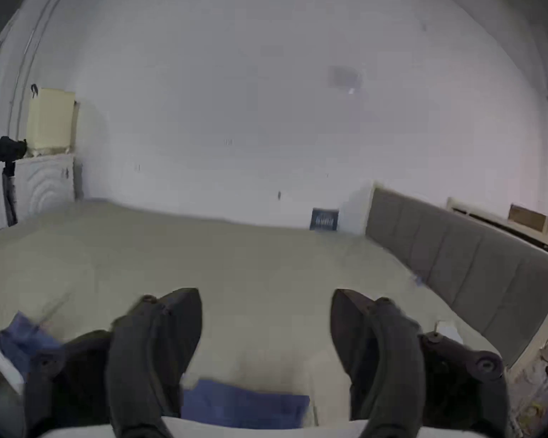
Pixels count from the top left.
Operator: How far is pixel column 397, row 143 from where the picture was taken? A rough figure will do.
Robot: about 117cm
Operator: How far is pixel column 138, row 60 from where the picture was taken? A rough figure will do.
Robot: about 91cm
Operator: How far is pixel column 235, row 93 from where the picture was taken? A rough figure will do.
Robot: about 105cm
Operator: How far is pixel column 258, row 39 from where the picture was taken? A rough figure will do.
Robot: about 94cm
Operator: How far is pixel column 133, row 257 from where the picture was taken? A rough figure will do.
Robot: about 62cm
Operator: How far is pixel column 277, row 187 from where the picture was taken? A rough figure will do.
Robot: about 123cm
